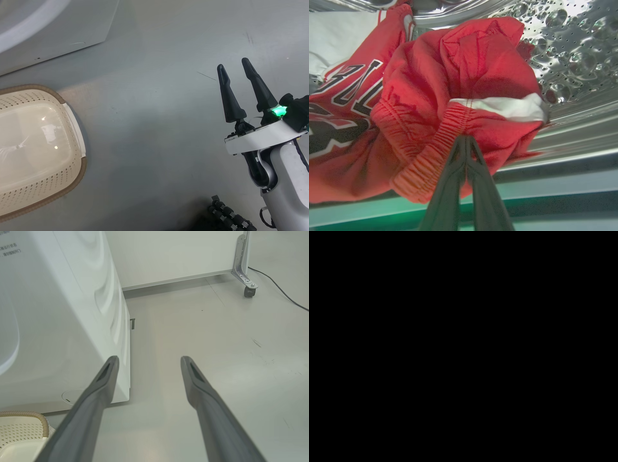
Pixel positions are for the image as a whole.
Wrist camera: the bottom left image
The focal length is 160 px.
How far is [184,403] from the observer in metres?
0.43

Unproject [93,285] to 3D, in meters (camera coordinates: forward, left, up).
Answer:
(0.334, 0.129, 0.129)

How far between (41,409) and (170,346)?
0.47 metres

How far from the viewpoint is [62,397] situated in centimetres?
38.2

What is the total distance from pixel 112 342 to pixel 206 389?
1.117 ft

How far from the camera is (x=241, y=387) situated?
17.63 inches

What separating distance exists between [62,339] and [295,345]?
0.67 meters

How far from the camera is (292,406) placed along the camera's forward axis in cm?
39.0

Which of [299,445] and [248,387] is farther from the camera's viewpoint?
[248,387]

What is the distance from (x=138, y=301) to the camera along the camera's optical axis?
91.1cm

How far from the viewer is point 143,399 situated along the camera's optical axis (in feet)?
1.52

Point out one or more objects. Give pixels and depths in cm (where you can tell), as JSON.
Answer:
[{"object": "grey floor", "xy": [227, 337], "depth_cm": 59.9}, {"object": "black cable", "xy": [301, 306]}, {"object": "washing machine", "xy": [50, 311], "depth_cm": 22.1}, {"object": "caster", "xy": [248, 290], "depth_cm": 74.2}, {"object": "basket", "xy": [2, 414], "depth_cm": 32.2}]

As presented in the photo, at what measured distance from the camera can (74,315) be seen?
23.3 cm

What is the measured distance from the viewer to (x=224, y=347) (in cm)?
56.4

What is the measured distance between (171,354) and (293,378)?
360mm

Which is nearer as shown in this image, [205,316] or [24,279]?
[24,279]

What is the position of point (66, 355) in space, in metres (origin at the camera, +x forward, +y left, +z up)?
(0.283, 0.166, -0.016)

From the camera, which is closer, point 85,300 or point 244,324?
point 85,300
